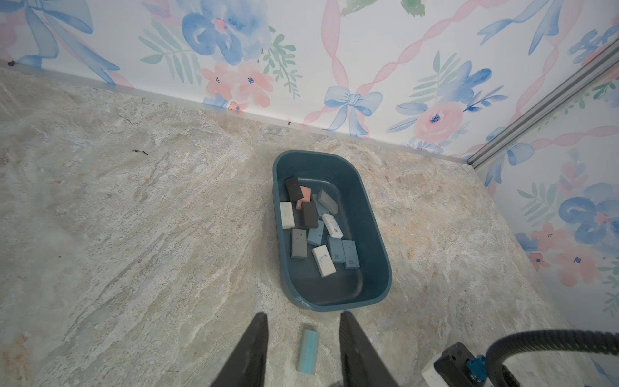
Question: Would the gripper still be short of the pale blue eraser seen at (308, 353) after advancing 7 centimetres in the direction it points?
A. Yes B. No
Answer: A.

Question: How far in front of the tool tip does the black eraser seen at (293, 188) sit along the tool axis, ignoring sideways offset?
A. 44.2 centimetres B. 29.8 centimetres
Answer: B.

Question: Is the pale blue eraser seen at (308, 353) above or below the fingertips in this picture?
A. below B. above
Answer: A.

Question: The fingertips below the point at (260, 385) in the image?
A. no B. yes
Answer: A.

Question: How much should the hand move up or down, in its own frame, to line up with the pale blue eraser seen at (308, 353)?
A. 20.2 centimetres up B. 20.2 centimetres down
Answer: B.

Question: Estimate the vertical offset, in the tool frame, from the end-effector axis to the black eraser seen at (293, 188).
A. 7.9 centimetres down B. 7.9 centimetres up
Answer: A.

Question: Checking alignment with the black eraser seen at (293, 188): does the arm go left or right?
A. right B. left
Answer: B.

